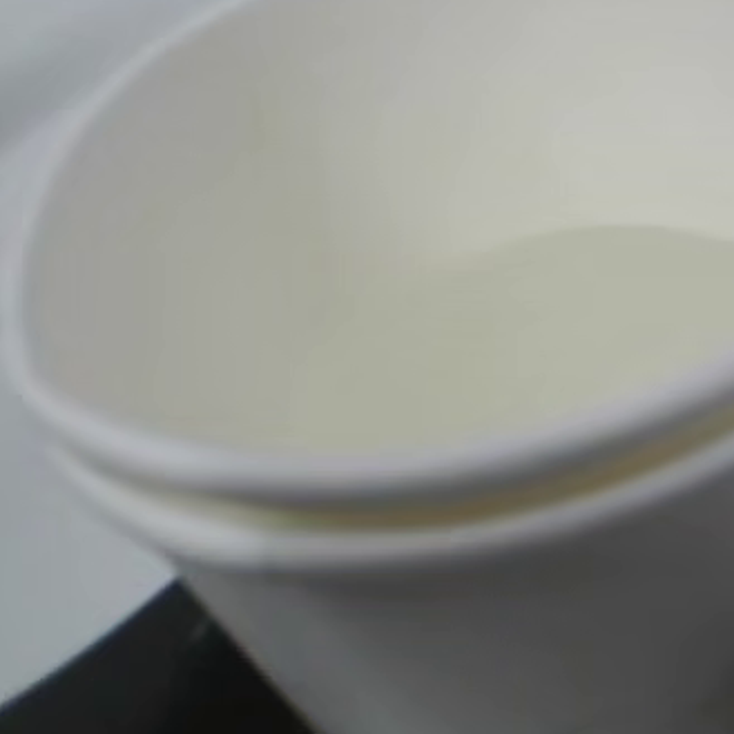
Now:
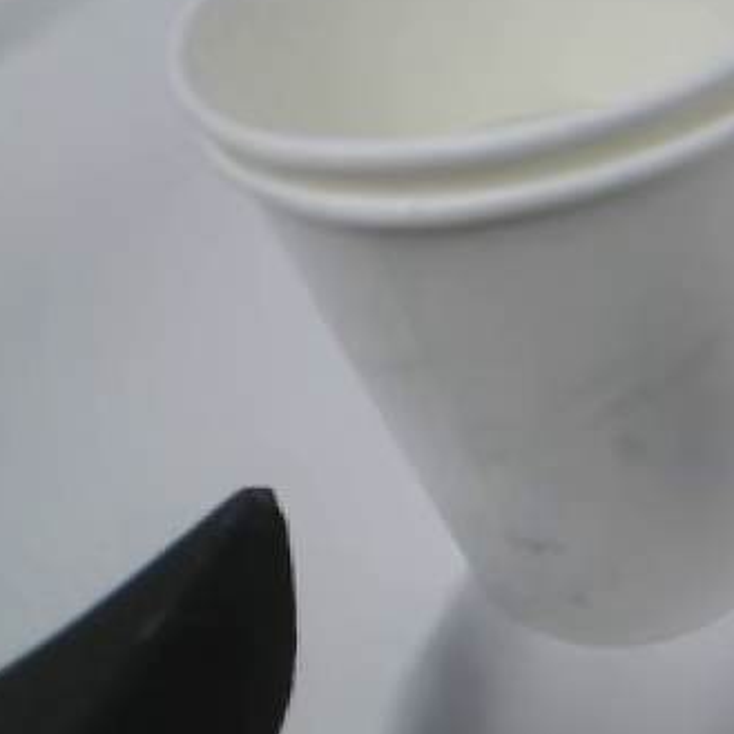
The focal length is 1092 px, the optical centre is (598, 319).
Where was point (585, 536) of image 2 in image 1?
out of view
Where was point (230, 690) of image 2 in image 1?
on the gripper
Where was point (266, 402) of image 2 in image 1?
hidden
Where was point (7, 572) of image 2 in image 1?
out of view
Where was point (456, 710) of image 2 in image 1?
out of view
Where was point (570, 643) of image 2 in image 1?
out of view
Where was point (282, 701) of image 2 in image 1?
on the gripper
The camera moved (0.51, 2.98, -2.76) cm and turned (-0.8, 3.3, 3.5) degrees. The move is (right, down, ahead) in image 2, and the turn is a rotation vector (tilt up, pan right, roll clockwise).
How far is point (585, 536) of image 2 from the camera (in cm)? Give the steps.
In image 1: out of view, so can't triangulate
Depth by eye ~ 12.9 cm
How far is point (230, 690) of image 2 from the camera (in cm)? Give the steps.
In image 1: it moves with the camera, so can't triangulate
Depth by eye ~ 10.1 cm
